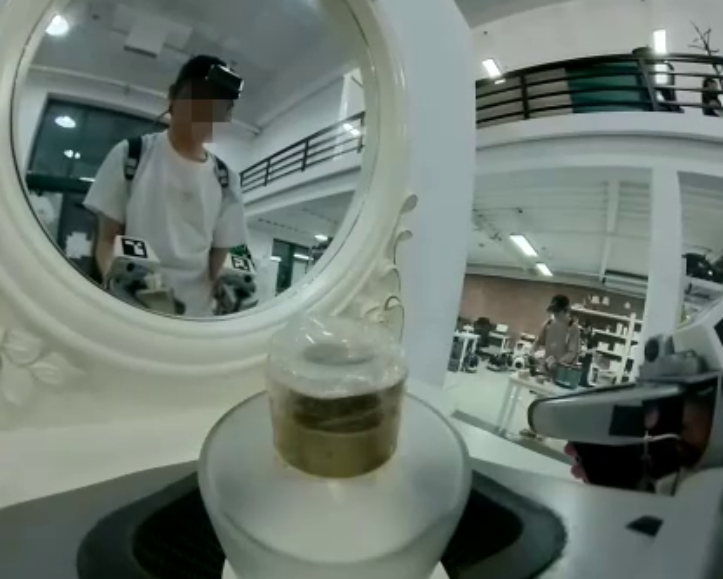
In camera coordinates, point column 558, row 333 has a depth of 242.7 centimeters.
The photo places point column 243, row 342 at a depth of 24.4 centimeters.
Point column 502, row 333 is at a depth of 556.2 centimeters.
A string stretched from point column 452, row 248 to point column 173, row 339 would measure 64.2 centimeters.
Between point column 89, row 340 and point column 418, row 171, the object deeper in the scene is point column 418, row 171.
